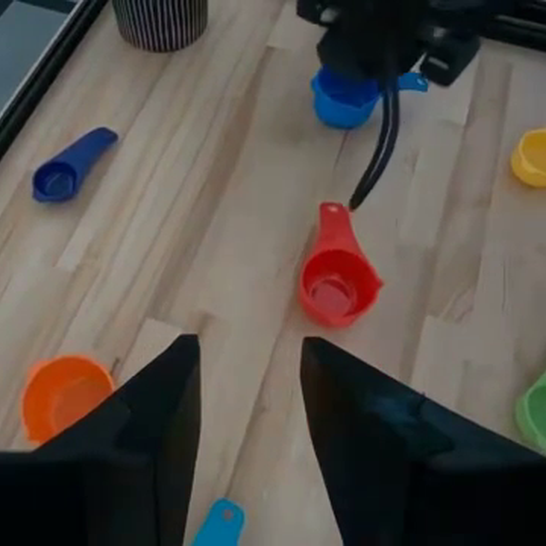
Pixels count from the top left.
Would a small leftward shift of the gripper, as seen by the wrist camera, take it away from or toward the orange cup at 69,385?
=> Toward.
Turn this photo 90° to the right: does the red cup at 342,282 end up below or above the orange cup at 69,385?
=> Below.
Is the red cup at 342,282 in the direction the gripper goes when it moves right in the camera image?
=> Yes.
